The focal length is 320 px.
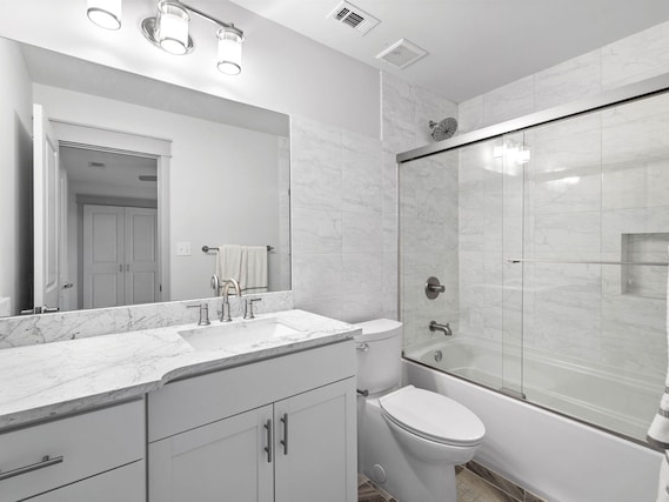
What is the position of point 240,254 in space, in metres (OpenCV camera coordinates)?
(-0.47, 0.02, 1.57)

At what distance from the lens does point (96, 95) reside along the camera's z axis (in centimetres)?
122

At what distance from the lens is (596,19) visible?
1733 mm

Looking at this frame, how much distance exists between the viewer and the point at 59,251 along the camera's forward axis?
3.80 ft

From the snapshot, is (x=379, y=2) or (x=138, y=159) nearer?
(x=138, y=159)

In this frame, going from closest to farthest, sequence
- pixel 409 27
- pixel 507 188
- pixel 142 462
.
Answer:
pixel 142 462
pixel 409 27
pixel 507 188

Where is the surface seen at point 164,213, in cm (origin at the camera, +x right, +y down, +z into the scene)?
(-75, -17, 137)

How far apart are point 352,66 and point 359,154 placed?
1.82 ft

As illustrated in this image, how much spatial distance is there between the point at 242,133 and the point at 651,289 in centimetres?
222

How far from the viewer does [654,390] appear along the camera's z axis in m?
1.63

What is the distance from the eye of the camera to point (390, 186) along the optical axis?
2228mm

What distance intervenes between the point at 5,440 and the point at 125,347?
43cm

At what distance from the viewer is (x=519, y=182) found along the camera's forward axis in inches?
83.0

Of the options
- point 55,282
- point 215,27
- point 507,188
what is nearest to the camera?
point 55,282

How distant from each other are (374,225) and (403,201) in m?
0.32

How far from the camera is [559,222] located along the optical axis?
6.68ft

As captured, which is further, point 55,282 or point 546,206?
point 546,206

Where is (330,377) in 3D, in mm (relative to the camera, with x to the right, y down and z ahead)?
(-16, 491, 1238)

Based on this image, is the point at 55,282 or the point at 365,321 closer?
the point at 55,282

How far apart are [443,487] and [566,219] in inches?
65.3

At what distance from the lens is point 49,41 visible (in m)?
1.12

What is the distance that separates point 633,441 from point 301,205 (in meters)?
1.79

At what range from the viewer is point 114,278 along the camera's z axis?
1250mm
